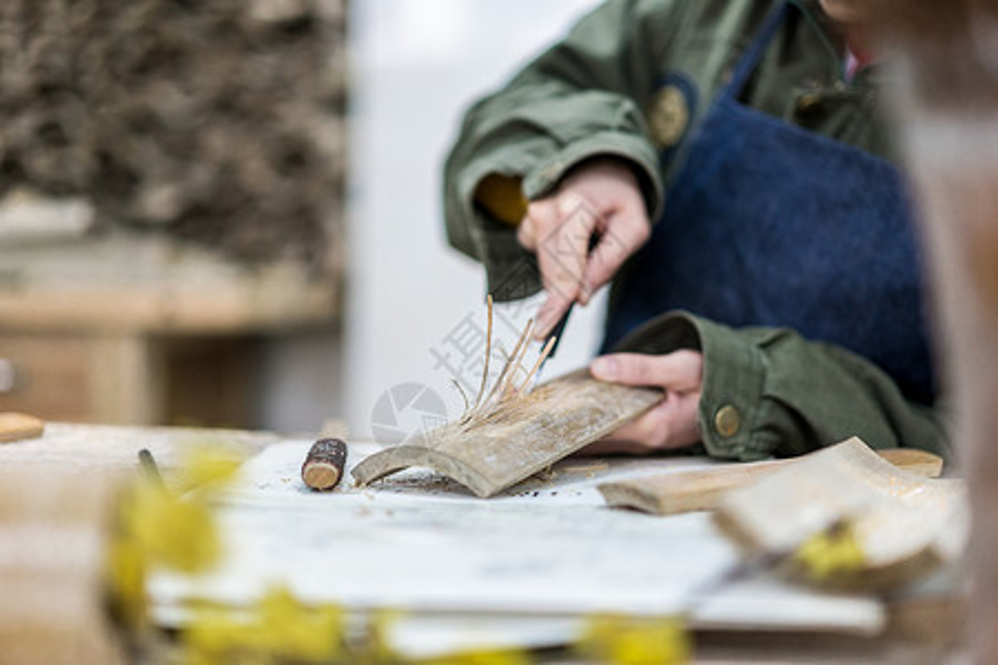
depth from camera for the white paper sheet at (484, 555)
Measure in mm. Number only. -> 1078
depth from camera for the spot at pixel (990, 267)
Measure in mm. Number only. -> 953
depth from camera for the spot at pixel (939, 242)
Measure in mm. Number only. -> 967
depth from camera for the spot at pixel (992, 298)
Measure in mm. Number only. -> 954
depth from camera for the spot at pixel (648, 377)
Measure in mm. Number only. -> 1507
